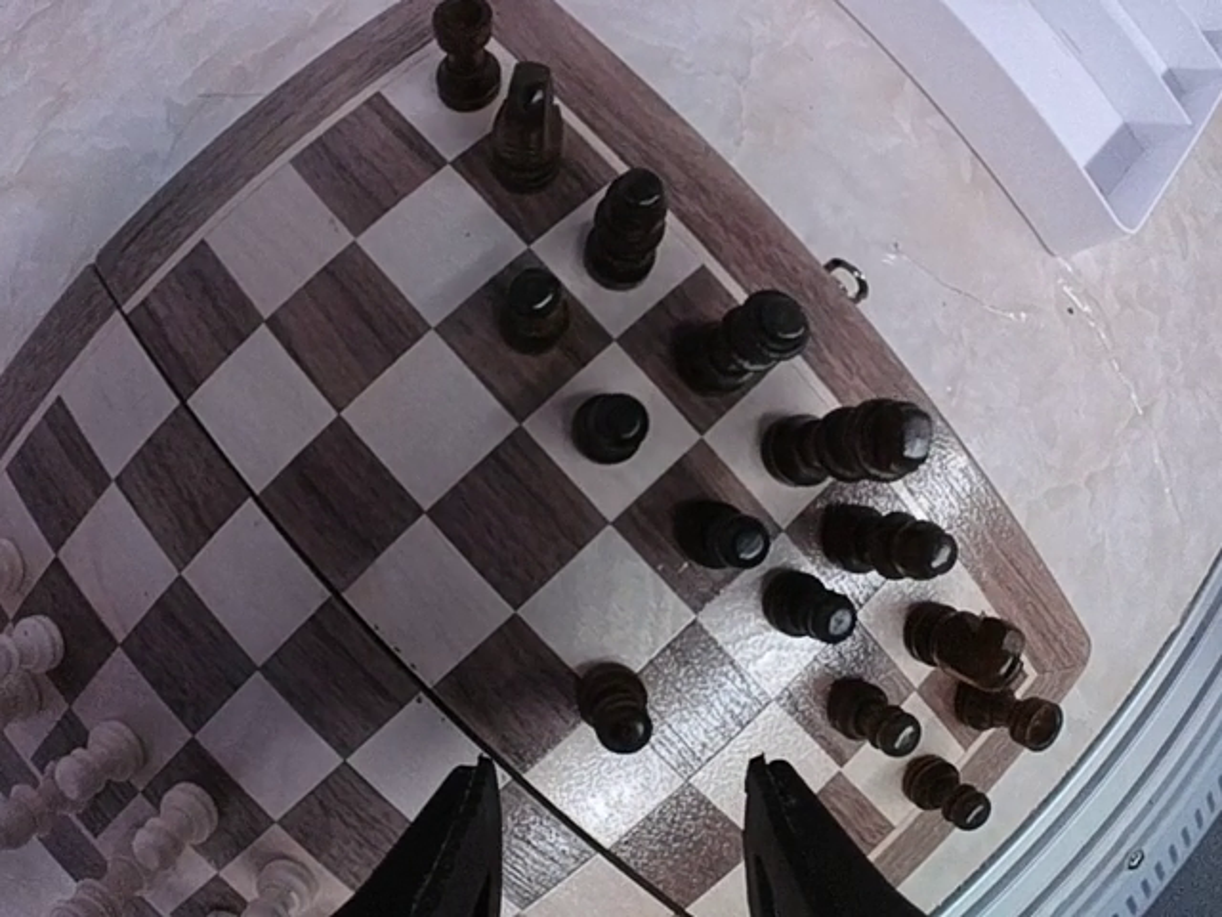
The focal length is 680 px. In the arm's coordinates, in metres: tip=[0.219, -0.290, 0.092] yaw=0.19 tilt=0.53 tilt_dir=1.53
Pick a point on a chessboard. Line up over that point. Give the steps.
Chessboard: at (329, 553)
Spot straight below the gripper: (597, 720)
Error right in the picture ~ -0.060 m
Error up in the picture ~ 0.034 m
Picture right, in the arm's axes = (cos(yaw), sin(yaw)) = (cos(0.19), sin(0.19)) = (0.982, 0.189)
Picture up, in the arm's axes = (-sin(yaw), cos(yaw)) = (-0.189, 0.982)
Move = error right * picture right + error up * picture up = -0.060 * (0.982, 0.189) + 0.034 * (-0.189, 0.982) = (-0.065, 0.022) m
New position = tip + move = (0.219, -0.290) + (-0.065, 0.022) = (0.154, -0.268) m
Length of the move = sqrt((-0.065)**2 + 0.022**2) = 0.069 m
Already lined up (within 0.02 m)? 0.069 >= 0.02, so no
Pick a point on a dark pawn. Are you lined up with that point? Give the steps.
Dark pawn: at (863, 715)
Spot straight below the gripper: (597, 720)
Error right in the picture ~ 0.066 m
Error up in the picture ~ -0.010 m
Picture right, in the arm's axes = (cos(yaw), sin(yaw)) = (cos(0.19), sin(0.19)) = (0.982, 0.189)
Picture up, in the arm's axes = (-sin(yaw), cos(yaw)) = (-0.189, 0.982)
Move = error right * picture right + error up * picture up = 0.066 * (0.982, 0.189) + (-0.010) * (-0.189, 0.982) = (0.067, 0.003) m
New position = tip + move = (0.219, -0.290) + (0.067, 0.003) = (0.286, -0.287) m
Length of the move = sqrt(0.067**2 + 0.003**2) = 0.067 m
Lined up (within 0.02 m)? 0.067 >= 0.02, so no
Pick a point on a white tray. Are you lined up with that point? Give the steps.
White tray: at (1083, 100)
Spot straight below the gripper: (597, 720)
Error right in the picture ~ 0.214 m
Error up in the picture ~ 0.203 m
Picture right, in the arm's axes = (cos(yaw), sin(yaw)) = (cos(0.19), sin(0.19)) = (0.982, 0.189)
Picture up, in the arm's axes = (-sin(yaw), cos(yaw)) = (-0.189, 0.982)
Move = error right * picture right + error up * picture up = 0.214 * (0.982, 0.189) + 0.203 * (-0.189, 0.982) = (0.172, 0.240) m
New position = tip + move = (0.219, -0.290) + (0.172, 0.240) = (0.391, -0.050) m
Length of the move = sqrt(0.172**2 + 0.240**2) = 0.295 m
Lined up (within 0.02 m)? 0.295 >= 0.02, so no
